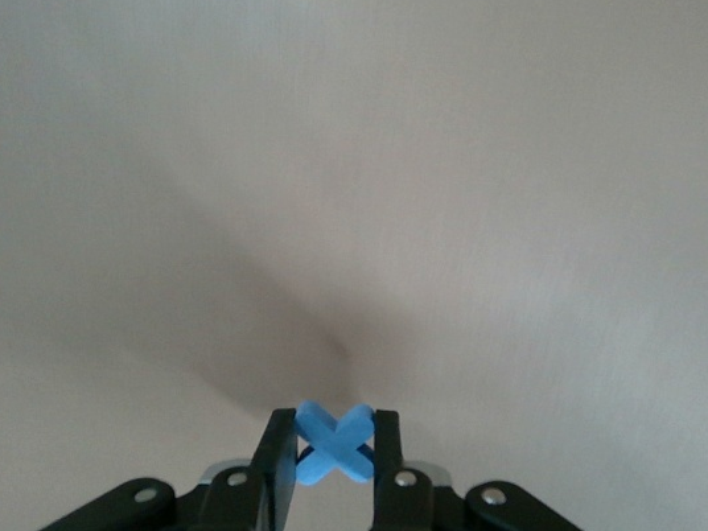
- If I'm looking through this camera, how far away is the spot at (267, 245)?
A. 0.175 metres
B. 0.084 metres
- A
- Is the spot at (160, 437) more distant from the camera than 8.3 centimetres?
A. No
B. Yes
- B
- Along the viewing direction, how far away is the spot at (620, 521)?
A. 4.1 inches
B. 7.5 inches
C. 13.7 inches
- B
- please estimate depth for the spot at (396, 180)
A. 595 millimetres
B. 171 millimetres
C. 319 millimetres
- B
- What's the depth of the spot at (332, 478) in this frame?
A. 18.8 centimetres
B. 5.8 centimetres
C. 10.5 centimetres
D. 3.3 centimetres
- A
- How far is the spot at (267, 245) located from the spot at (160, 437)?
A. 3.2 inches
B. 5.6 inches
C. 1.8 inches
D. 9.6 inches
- A
